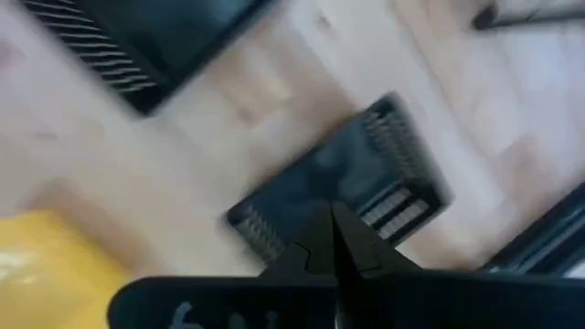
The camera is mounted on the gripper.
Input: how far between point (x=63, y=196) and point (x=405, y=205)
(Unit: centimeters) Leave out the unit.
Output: 30.9
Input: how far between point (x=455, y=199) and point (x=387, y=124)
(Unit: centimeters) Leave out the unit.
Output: 13.5
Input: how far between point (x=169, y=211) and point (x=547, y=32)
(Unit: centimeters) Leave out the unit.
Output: 41.2
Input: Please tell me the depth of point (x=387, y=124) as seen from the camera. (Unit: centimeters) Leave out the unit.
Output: 27.8
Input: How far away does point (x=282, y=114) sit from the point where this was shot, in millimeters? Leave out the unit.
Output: 263
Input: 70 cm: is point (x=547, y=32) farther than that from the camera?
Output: no
